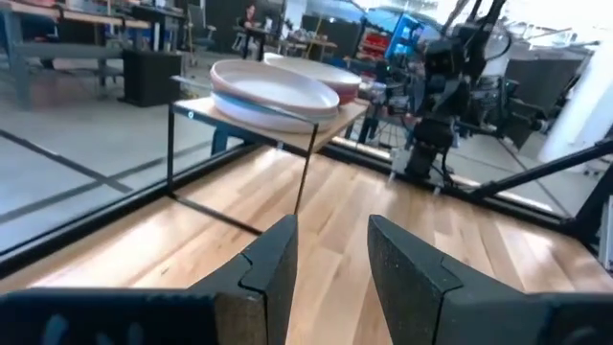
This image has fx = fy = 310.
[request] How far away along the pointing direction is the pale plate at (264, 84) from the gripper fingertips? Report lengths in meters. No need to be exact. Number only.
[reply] 0.41
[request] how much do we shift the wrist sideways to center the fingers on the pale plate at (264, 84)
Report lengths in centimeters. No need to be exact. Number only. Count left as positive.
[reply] +8
